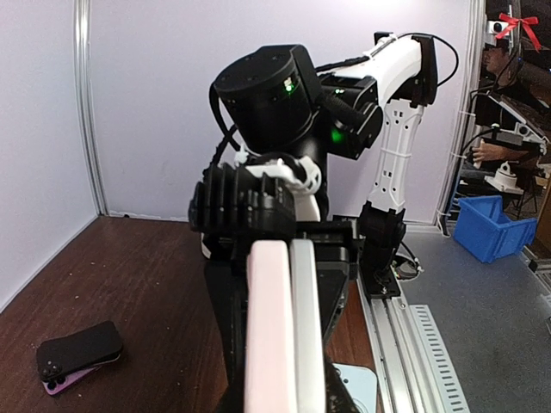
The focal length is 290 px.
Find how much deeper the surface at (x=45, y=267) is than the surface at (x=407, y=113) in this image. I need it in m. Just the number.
0.093
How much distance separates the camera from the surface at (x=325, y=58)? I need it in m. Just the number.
0.596
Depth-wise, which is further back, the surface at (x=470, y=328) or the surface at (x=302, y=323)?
surface at (x=470, y=328)
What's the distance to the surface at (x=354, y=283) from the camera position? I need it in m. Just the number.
0.542
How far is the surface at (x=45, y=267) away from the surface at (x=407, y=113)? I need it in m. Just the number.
0.810
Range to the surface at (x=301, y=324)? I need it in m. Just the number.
0.072
